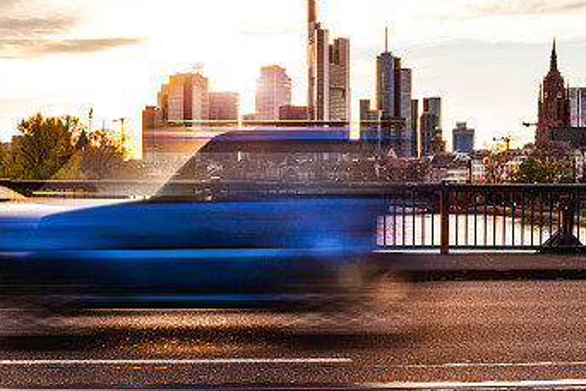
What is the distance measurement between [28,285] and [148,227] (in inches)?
76.3

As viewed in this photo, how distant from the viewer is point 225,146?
11.7 metres

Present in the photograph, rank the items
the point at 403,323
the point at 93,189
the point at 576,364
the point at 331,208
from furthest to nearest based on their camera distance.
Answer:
the point at 93,189 > the point at 331,208 > the point at 403,323 > the point at 576,364

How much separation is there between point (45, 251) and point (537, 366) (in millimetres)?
6096

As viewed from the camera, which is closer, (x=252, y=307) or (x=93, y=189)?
(x=252, y=307)

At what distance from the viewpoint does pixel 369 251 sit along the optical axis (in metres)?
11.7

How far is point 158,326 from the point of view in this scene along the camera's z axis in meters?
9.26

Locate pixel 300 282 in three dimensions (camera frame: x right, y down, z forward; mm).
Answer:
(94, 1077, 11422)

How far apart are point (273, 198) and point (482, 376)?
15.9 feet

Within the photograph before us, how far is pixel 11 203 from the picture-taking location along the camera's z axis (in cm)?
1171

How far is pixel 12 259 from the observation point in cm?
1107

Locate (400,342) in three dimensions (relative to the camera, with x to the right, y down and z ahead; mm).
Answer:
(984, 1350, 8470)

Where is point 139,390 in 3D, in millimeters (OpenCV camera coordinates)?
(-1070, 1356, 6399)

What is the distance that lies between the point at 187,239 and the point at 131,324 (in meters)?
1.87

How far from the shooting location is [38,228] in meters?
10.9

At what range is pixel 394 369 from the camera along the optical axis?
7.23 meters

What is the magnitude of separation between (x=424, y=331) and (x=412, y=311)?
1463 millimetres

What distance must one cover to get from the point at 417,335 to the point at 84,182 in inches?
294

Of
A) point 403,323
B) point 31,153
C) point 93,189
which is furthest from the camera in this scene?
point 31,153

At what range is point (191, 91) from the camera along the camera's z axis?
18.6 meters

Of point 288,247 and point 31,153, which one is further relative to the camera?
point 31,153

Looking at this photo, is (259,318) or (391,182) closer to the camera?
(259,318)

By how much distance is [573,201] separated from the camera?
16665mm
